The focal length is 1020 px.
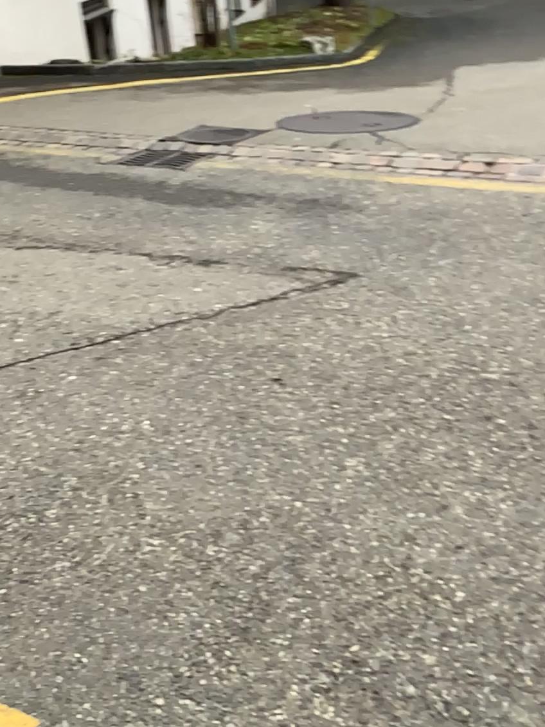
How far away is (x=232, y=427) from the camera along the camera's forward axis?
10.0 feet

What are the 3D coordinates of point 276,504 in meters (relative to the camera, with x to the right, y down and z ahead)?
(0.01, 0.36, 2.67)

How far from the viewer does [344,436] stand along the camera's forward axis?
2.97m

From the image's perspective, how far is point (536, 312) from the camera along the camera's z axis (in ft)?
12.2

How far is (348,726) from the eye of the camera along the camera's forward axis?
1.98 m

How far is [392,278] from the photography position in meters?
4.11

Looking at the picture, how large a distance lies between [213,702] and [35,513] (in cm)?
85

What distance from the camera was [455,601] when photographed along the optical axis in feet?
7.54

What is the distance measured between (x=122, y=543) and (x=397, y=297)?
176 cm

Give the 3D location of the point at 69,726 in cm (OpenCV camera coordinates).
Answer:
(-39, 70, 202)

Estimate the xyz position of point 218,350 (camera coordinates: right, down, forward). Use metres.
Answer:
(-0.19, -0.05, 3.56)

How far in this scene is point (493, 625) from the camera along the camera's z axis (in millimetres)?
2222

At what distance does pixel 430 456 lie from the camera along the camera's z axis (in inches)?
112

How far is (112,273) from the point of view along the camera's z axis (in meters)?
4.31
